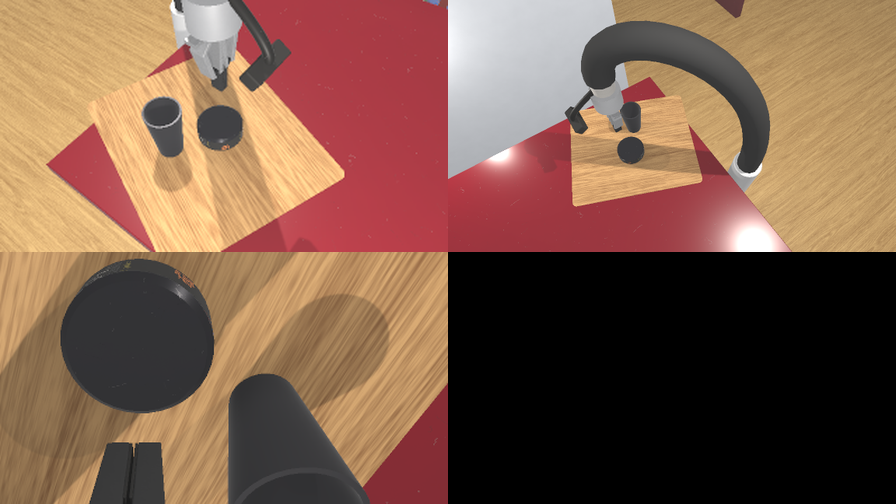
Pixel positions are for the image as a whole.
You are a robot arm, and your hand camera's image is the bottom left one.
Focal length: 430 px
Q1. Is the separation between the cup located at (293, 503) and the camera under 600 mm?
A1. Yes.

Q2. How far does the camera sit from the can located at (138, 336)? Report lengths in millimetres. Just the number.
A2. 228

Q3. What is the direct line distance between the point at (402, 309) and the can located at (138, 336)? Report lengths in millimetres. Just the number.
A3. 159

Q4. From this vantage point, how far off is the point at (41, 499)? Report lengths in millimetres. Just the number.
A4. 321

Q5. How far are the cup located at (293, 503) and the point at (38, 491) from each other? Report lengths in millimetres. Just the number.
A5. 196

